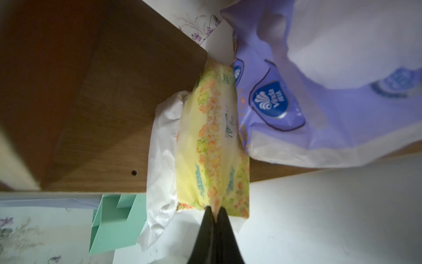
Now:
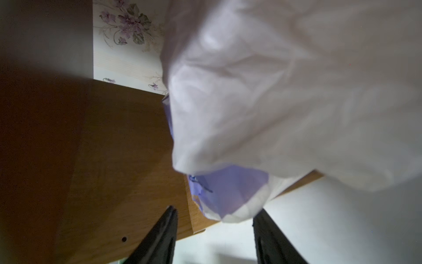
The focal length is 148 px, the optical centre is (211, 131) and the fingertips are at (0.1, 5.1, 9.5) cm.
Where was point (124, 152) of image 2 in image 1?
[145, 80]
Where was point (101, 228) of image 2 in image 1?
[111, 151]
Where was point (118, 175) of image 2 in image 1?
[135, 102]
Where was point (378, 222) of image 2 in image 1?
out of view
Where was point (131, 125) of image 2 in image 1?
[156, 55]
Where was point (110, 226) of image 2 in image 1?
[121, 153]
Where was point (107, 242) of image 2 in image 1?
[115, 170]
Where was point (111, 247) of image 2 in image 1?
[119, 176]
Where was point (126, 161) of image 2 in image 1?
[145, 91]
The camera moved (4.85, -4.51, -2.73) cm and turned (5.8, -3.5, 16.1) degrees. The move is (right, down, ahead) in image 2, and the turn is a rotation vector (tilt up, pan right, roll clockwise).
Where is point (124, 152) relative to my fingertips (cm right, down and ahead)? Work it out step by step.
Match in image 1: (145, 80)
Lens distortion: small, but non-square pixels can throw off triangulation
Estimated depth ~ 21.8 cm
Right of the camera ~ -12.8 cm
Down from the camera ~ 2.9 cm
Offset = (right, down, depth) - fingertips = (-12.8, 2.9, 21.8) - (0.1, 5.1, 9.5) = (-12.9, -2.2, 12.3) cm
Is that point where the fingertips would close? no
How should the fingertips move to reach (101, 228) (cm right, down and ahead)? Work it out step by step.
Match in image 1: (111, 151)
Lens distortion: small, but non-square pixels can throw off triangulation
Estimated depth ~ 16.3 cm
Right of the camera ~ -12.1 cm
Down from the camera ~ 9.9 cm
Offset = (right, down, depth) - fingertips = (-12.1, 9.9, 16.3) - (0.1, 5.1, 9.5) = (-12.2, 4.8, 6.8) cm
Is that point where the fingertips would close? no
